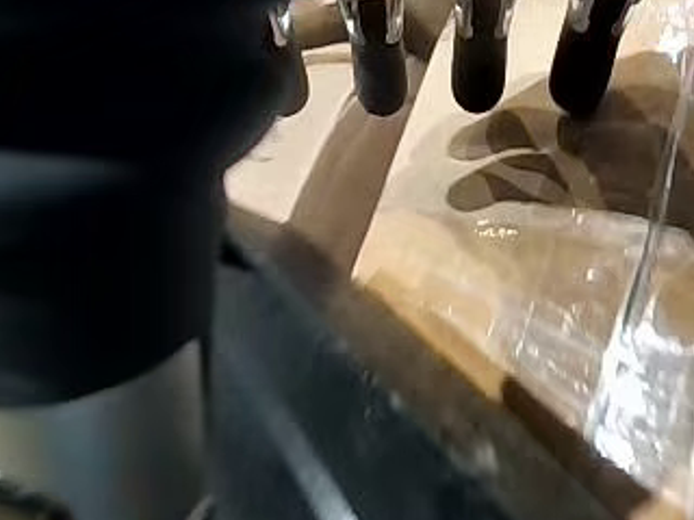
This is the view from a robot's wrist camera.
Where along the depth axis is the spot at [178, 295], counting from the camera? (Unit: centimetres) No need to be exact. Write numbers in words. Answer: Seven centimetres
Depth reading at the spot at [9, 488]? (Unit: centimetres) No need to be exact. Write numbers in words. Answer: Eight centimetres
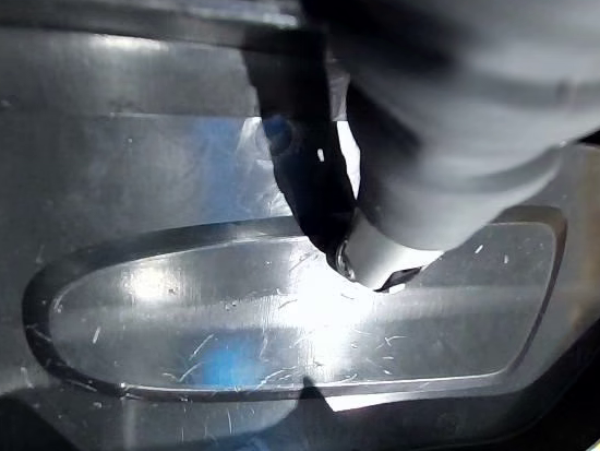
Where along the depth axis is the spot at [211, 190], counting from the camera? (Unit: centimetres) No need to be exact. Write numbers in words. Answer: Ten centimetres
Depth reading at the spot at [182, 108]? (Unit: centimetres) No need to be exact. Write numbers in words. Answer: Eight centimetres
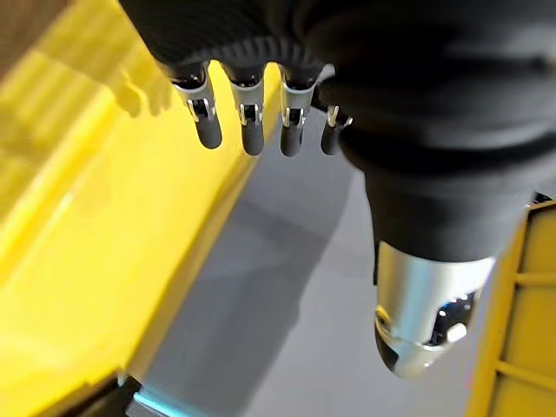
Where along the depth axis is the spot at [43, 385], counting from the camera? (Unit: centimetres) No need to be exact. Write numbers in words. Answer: Twenty-one centimetres
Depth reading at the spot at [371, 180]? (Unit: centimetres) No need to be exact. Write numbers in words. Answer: Seven centimetres
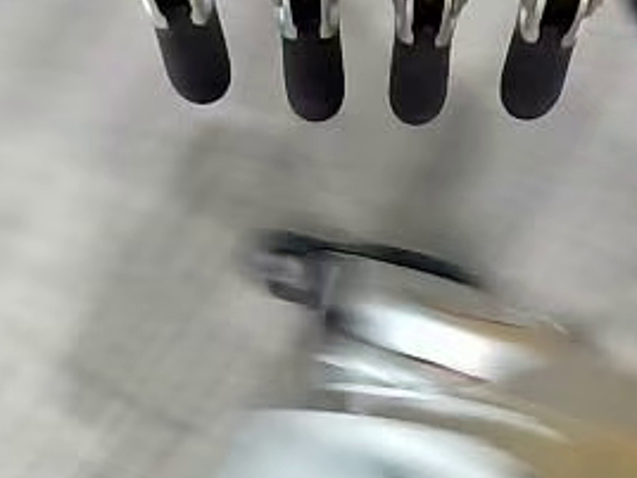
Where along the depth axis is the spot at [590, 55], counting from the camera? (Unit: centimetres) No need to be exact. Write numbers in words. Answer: Fifty-eight centimetres
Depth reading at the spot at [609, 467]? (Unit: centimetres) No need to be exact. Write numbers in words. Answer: Twenty centimetres
